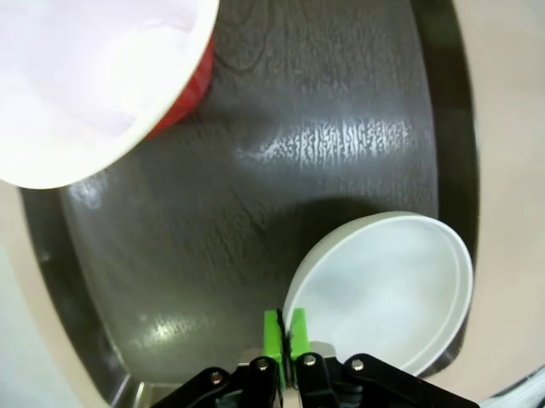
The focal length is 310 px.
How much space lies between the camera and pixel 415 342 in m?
0.163

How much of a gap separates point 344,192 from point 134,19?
0.162 m

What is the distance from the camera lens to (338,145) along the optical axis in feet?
0.580

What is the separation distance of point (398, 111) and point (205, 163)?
0.404 feet

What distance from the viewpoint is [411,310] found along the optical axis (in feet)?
0.536

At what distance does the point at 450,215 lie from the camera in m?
0.189

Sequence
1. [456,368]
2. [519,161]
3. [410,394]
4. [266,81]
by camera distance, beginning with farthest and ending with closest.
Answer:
[456,368]
[519,161]
[266,81]
[410,394]

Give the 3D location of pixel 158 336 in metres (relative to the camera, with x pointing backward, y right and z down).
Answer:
(-0.193, -0.074, 0.087)

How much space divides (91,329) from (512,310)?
41.4 cm

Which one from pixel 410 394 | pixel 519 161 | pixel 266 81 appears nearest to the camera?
pixel 410 394

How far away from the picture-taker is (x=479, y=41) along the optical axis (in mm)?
176

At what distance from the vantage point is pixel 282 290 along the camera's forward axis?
198 millimetres

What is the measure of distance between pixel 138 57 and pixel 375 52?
140mm

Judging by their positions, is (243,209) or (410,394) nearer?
(410,394)

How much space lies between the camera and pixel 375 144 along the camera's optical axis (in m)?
0.180

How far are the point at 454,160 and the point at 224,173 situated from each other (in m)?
0.148

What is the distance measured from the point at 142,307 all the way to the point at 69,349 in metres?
0.088

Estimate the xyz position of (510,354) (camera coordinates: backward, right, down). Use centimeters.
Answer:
(-28.9, 33.0, 19.4)

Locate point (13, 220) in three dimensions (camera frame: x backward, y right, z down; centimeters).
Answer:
(-16.3, -17.5, 0.7)

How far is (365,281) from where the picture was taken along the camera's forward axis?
0.159 m

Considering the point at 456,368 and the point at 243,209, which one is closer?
the point at 243,209

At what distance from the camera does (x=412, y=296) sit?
0.528 feet

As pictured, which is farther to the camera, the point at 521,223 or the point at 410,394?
the point at 521,223
